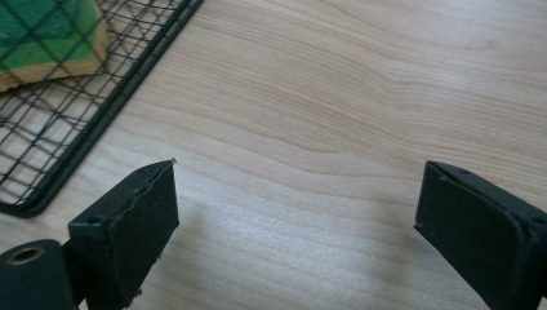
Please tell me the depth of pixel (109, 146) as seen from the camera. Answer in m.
Its depth is about 0.119 m.

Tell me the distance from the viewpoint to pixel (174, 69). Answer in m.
Its depth is about 0.139 m.

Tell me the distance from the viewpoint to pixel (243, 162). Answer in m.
About 0.117 m.

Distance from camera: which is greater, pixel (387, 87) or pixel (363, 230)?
Pixel (387, 87) is the more distant one.

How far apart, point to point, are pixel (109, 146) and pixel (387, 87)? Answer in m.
Estimated: 0.130 m.

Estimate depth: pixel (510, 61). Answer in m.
It's 0.144 m away.

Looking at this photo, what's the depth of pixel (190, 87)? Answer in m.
Close to 0.134 m.

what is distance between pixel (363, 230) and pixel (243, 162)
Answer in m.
They're about 0.054 m apart.

